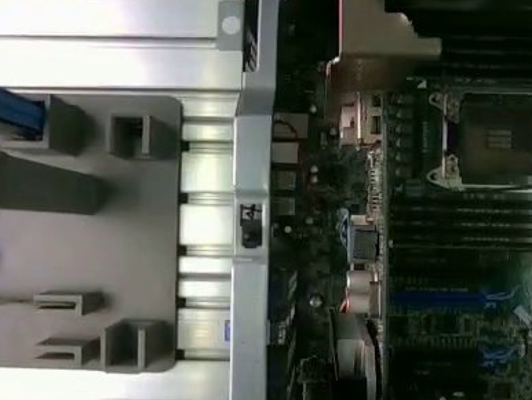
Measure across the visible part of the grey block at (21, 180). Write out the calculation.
Real span: about 2.8 cm
Opposite edges: (20, 210), (23, 159)
Span in pixels = sqrt((23 - 20)^2 + (210 - 159)^2) = 51 px
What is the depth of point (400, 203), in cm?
38.7
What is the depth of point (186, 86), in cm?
40.7
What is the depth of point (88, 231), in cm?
40.3
